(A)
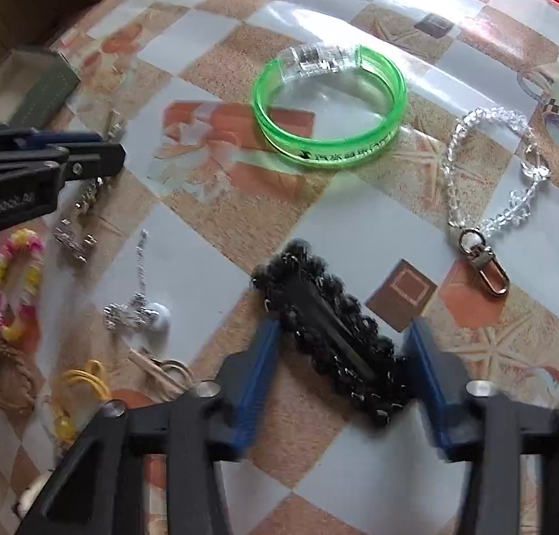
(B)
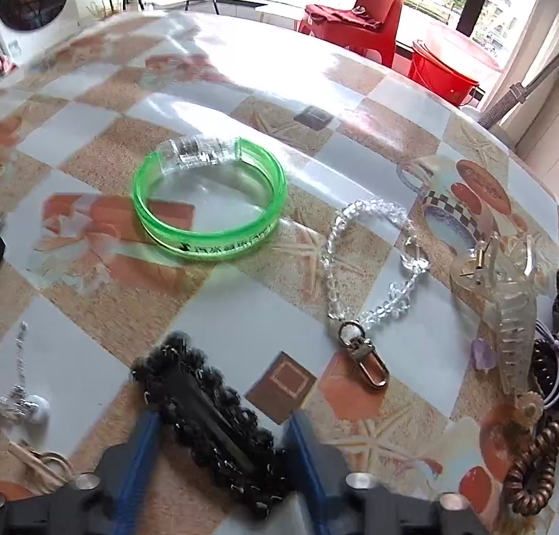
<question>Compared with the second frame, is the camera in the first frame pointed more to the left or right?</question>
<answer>left</answer>
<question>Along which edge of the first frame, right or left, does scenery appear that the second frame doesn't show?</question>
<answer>left</answer>
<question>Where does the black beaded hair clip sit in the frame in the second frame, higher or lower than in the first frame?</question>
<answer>lower</answer>
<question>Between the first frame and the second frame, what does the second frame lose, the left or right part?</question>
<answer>left</answer>
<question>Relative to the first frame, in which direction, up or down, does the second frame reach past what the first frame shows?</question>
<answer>up</answer>
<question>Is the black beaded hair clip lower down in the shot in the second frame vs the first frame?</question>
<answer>yes</answer>
